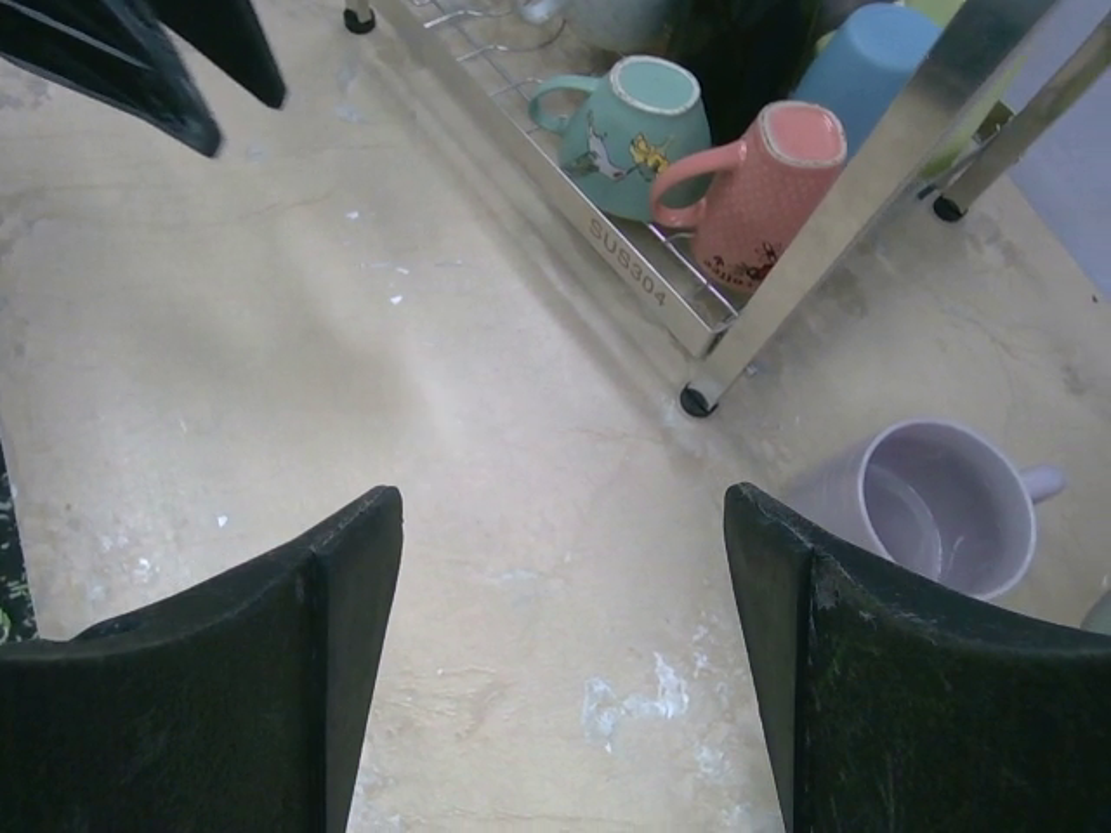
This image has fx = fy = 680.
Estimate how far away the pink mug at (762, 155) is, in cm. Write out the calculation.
Physical span ~ 9.5 cm
Endpoints: (692, 253), (801, 102)
Span in the image = sqrt((801 - 692)**2 + (253 - 102)**2) = 186 px
Depth = focal length * physical span / span in the image = 680 * 9.5 / 186 = 34.7 cm
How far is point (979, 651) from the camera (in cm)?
5.8
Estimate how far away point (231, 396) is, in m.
0.395
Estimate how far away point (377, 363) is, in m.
0.412
